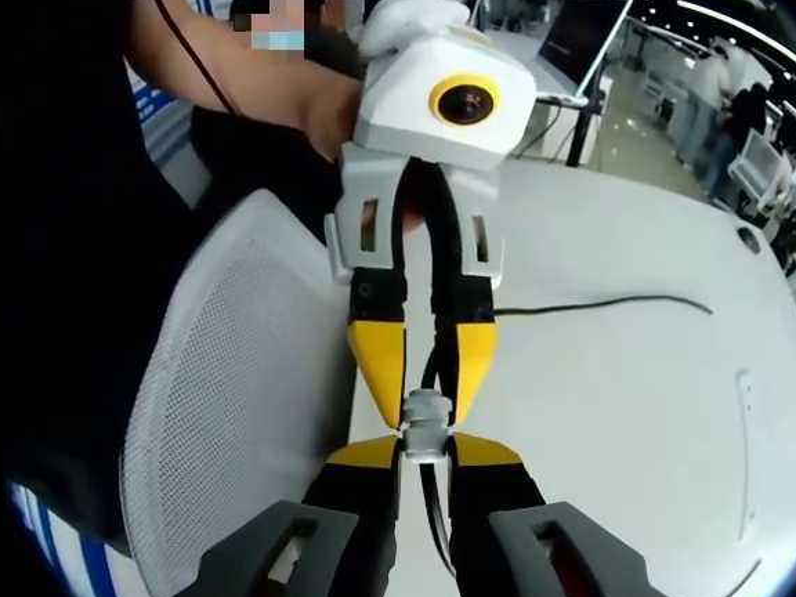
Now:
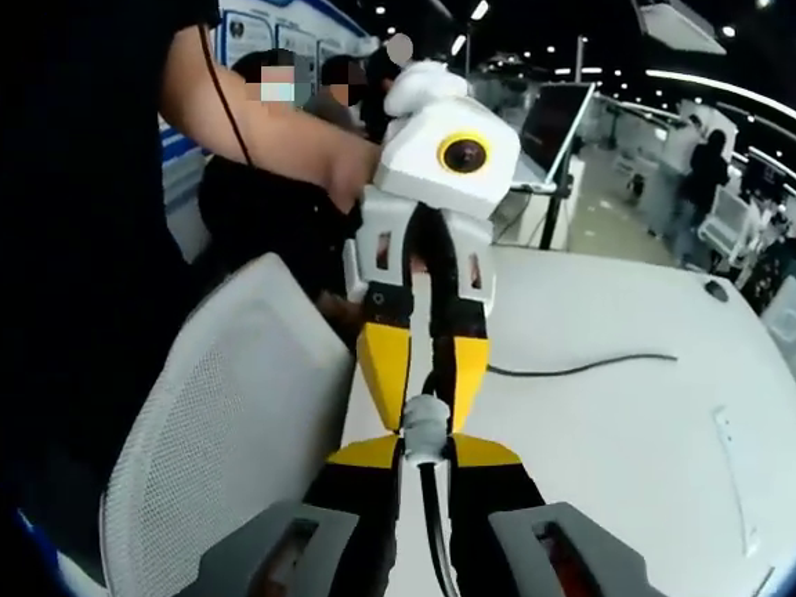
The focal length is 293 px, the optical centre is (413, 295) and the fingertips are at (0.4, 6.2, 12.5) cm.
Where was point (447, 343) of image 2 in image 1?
[448, 329]
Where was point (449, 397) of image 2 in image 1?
[452, 389]
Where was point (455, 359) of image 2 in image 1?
[457, 349]
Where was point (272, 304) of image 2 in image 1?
[268, 243]
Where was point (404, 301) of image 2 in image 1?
[396, 288]
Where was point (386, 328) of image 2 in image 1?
[376, 323]
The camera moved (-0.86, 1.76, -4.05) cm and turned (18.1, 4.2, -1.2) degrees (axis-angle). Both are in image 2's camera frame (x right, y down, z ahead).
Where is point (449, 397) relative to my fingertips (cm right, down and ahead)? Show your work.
In image 1: (452, 389)
Lens distortion: small
Without the rotation = (452, 389) rotated by (-18.1, -4.2, 1.2) degrees = (432, 506)
Shift in y = 506 - 397 = 109 px
Pixels from centre = 506 - 295 = 211 px
Depth = (focal length · move down - pixels from centre · move ahead) / shift = (293 · 1.76 - 211 · (-4.05)) / 109 = (515.68 - (-854.55)) / 109 = 1370.23 / 109 = 12.6 cm
Right of the camera ≈ 1.6 cm
Down from the camera ≈ 4.6 cm
From the fingertips = (right, down, depth) - fingertips = (1.6, 4.6, 12.6) - (0.4, 6.2, 12.5) = (1.2, -1.6, 0.1) cm
Is that point where the fingertips would close? maybe
